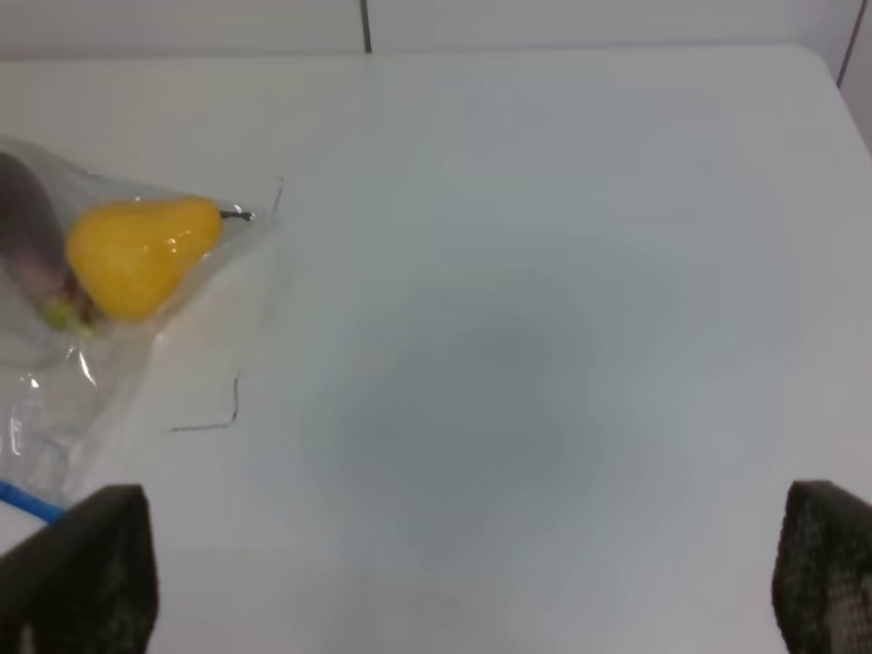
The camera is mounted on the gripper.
How far is the blue strip displaced sideways from the gripper fingers? 20.8 centimetres to the left
With 56 centimetres more along my pointing direction, would I still be short of the blue strip? Return a boolean. False
